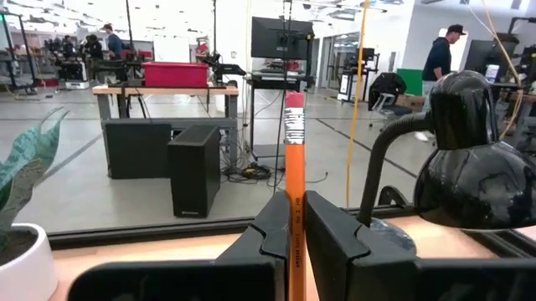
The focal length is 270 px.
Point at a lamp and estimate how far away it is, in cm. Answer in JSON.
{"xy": [477, 179], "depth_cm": 27.5}
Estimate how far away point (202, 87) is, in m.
2.443
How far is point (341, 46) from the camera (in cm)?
545.0
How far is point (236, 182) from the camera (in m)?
2.613
